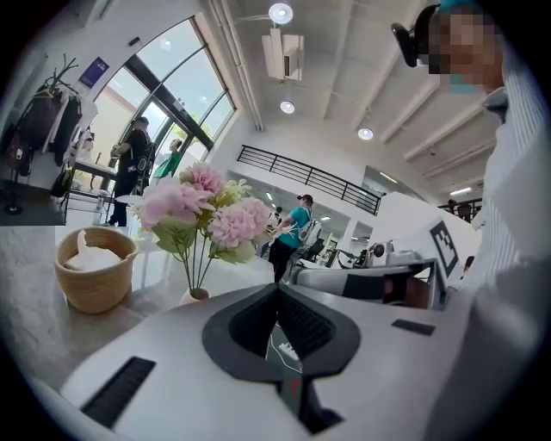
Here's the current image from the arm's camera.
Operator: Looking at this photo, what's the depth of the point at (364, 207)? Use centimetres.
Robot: Looks like 494.4 centimetres.
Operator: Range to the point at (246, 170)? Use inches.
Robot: The depth is 211.0 inches.
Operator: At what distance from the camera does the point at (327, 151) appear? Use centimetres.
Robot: Roughly 513.5 centimetres.
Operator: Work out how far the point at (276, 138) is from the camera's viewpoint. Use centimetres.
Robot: Somewhere near 544.6 centimetres.
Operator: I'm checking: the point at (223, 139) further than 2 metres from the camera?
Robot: Yes.
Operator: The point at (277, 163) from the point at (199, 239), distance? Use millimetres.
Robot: roughly 5303 millimetres
